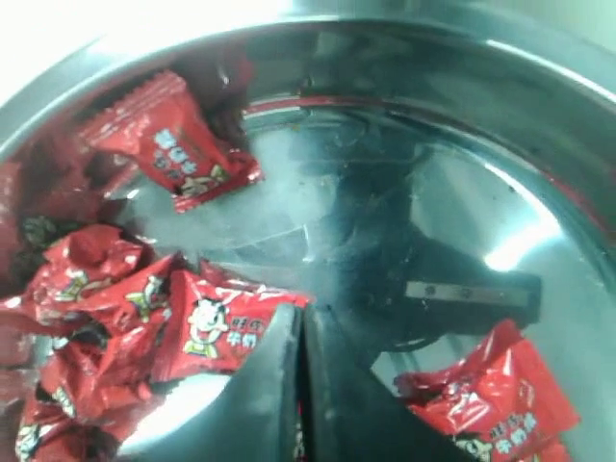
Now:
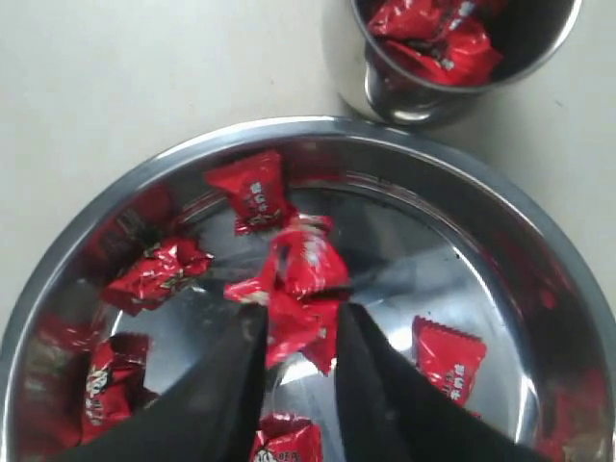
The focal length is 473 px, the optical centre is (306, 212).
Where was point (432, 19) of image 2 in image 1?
out of view
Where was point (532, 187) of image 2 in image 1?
out of view
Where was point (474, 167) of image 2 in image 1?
[510, 27]
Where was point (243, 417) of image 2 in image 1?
on the gripper
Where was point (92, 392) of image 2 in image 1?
[22, 457]
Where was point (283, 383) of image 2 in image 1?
hidden
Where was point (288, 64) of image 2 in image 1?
out of view
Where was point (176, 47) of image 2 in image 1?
out of view
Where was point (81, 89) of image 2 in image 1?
out of view
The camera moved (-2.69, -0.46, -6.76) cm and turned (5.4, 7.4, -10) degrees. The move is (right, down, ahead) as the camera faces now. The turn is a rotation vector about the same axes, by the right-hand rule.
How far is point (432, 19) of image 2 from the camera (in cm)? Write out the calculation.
In image 1: out of view, so can't triangulate
Depth ≈ 14.4 cm
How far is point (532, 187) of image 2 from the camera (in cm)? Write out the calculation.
In image 1: out of view, so can't triangulate
Depth ≈ 20.7 cm
